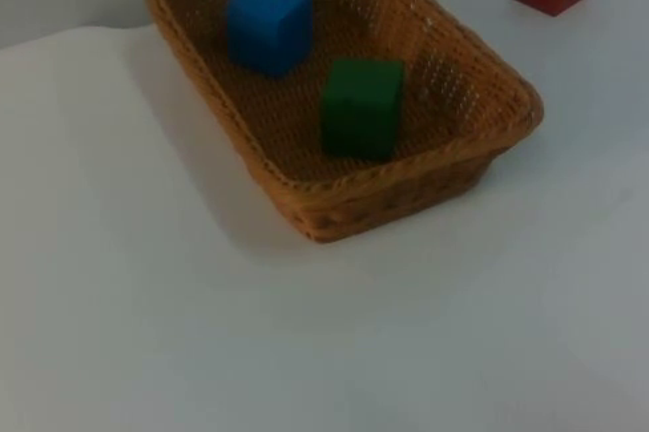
(1) Determine whether the green cube near (x=363, y=92) is wider than 80 millimetres. Format: JSON
Solution: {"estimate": false}
(2) I want to know how far the green cube near (x=363, y=92) is from the camera. [millimeters] Format: JSON
Solution: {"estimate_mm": 549}
